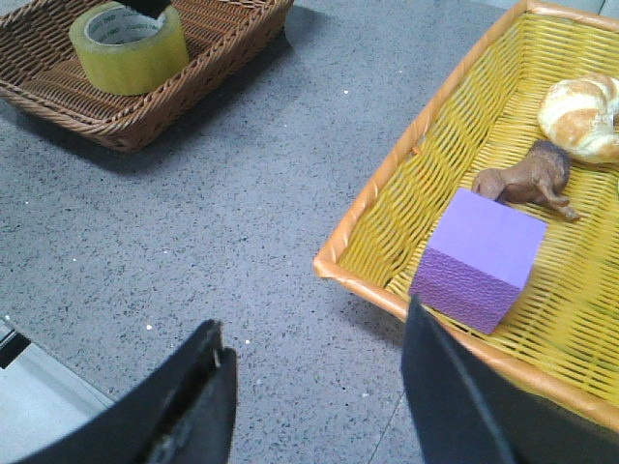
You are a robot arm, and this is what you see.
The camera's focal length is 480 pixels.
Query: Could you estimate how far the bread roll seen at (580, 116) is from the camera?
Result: Close to 40.3 centimeters.
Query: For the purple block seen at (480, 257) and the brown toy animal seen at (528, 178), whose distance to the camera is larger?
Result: That's the brown toy animal.
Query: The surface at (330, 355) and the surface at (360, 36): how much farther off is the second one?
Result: Just about 26.6 centimeters.
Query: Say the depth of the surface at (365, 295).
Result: Around 27.4 centimeters.
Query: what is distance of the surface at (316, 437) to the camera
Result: Roughly 29.7 centimeters.
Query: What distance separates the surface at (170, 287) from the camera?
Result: Approximately 36.8 centimeters.
